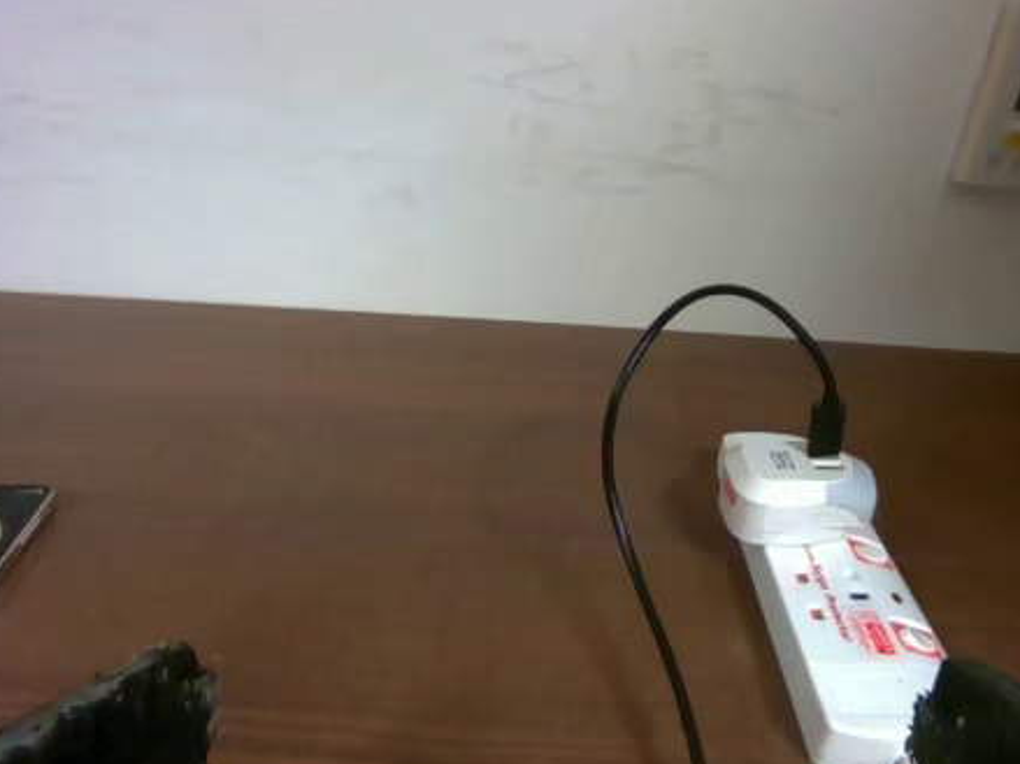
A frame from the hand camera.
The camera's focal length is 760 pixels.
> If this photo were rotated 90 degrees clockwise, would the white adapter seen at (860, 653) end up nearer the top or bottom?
Bottom.
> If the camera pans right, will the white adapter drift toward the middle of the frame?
Yes.
